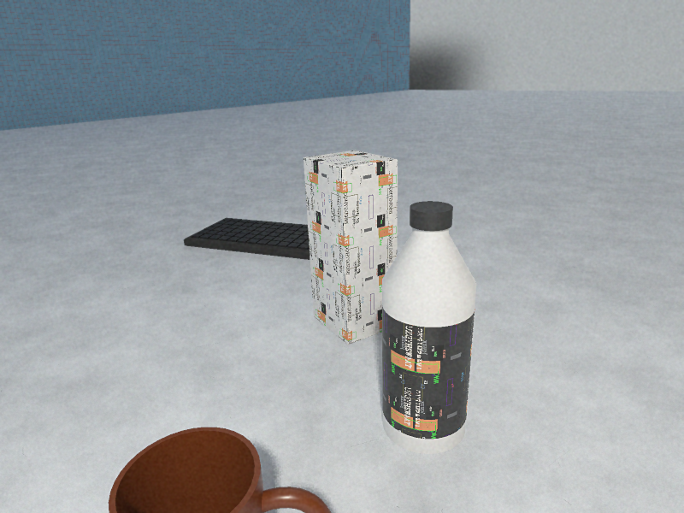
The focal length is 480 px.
* **camera proximity the keyboard at column 254, row 238 vs the bottle at column 427, row 335:** bottle
* **camera range to the spot at pixel column 458, row 261 (inches):** 13
* **camera-to-spot at pixel column 78, row 203 distance (inches):** 45
* **the box at column 350, row 238 range from camera (inches):** 19
* **the spot at pixel column 168, row 468 depth estimate (inches):** 11
* **the spot at pixel column 542, row 188 to the spot at pixel column 78, row 203 straight line (inches):** 44
